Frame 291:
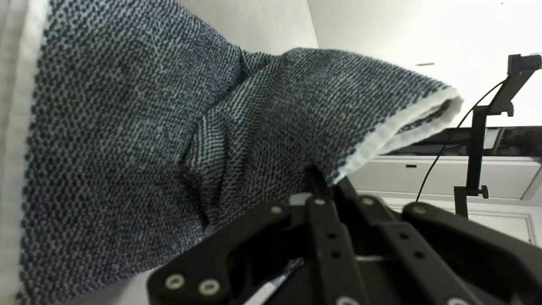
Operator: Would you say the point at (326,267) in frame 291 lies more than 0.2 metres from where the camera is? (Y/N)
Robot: N.
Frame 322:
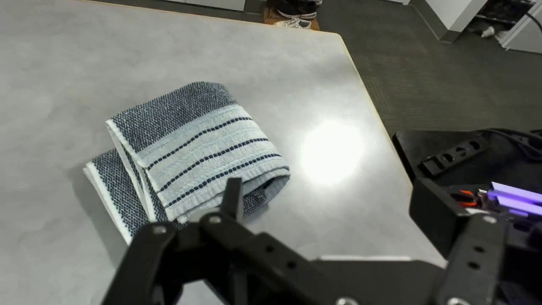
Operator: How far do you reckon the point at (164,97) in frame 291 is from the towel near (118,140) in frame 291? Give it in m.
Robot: 0.039 metres.
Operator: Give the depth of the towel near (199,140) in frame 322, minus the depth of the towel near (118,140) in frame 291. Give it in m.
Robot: 0.240 metres.
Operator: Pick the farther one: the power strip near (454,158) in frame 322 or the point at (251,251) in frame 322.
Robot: The power strip near (454,158) in frame 322.
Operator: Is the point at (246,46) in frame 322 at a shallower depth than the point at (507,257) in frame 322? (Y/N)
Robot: N.
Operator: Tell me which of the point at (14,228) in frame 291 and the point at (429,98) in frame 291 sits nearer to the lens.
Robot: The point at (14,228) in frame 291.
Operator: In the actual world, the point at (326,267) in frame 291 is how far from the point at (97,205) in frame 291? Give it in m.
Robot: 0.112 metres.
